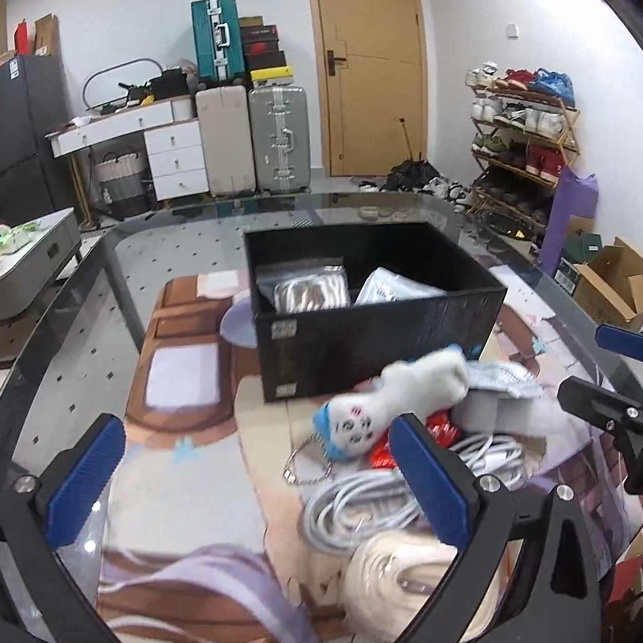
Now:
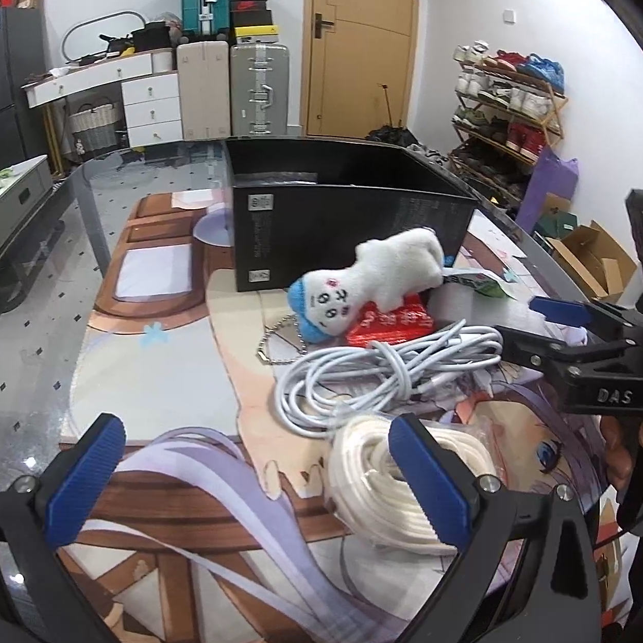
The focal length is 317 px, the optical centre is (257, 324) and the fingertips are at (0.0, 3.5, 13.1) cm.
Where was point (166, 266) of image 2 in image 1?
[193, 371]
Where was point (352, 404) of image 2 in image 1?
[373, 524]
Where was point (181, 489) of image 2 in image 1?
[213, 596]
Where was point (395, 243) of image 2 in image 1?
[419, 372]
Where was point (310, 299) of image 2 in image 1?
[335, 426]
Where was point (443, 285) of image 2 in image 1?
[468, 396]
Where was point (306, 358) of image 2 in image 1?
[333, 484]
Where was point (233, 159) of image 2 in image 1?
[253, 255]
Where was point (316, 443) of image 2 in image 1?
[337, 559]
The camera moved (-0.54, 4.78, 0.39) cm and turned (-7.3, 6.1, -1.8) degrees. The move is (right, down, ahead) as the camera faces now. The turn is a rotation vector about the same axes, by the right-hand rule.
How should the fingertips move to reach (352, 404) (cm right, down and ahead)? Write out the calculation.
Same point in image 1: (373, 524)
Lens distortion: too large to triangulate
Estimated depth ≈ 14.5 cm
Right of the camera ≈ 4.6 cm
Down from the camera ≈ 3.9 cm
Offset = (right, down, depth) - fingertips = (4.6, 3.9, 14.5) - (0.0, 3.5, 13.1) = (4.6, 0.4, 1.4) cm
Between the fingers? maybe
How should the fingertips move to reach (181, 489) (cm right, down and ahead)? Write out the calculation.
Same point in image 1: (213, 596)
Lens distortion: too large to triangulate
Estimated depth ≈ 12.2 cm
Right of the camera ≈ -3.3 cm
Down from the camera ≈ 7.2 cm
Offset = (right, down, depth) - fingertips = (-3.3, 7.2, 12.2) - (0.0, 3.5, 13.1) = (-3.3, 3.7, -0.9) cm
Between the fingers? no
